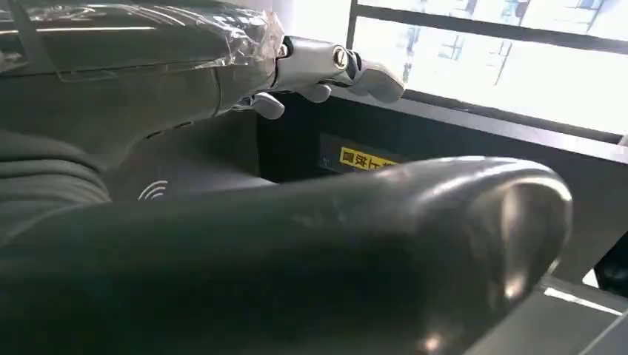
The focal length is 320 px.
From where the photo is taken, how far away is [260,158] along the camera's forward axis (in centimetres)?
45.6

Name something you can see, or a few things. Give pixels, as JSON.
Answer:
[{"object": "parcel", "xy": [134, 44]}]

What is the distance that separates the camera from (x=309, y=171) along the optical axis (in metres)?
0.429

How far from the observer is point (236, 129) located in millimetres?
401
